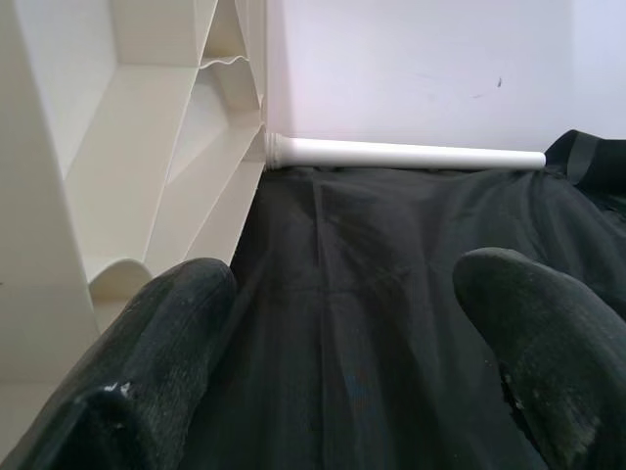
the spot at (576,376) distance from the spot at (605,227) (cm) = 35.9
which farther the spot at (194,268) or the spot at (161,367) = spot at (194,268)
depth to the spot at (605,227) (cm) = 34.6
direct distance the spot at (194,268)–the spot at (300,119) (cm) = 52.6
